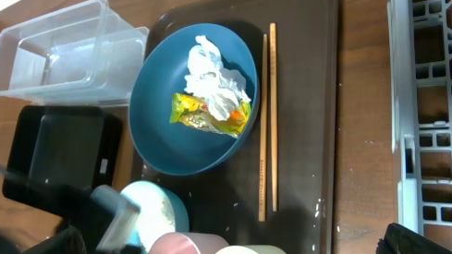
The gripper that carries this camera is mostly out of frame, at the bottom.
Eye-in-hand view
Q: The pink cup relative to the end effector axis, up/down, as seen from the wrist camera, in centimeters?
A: down 16.7 cm
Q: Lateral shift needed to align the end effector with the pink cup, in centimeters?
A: left 4.9 cm
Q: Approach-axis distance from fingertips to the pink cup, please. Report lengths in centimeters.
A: 16.7 cm
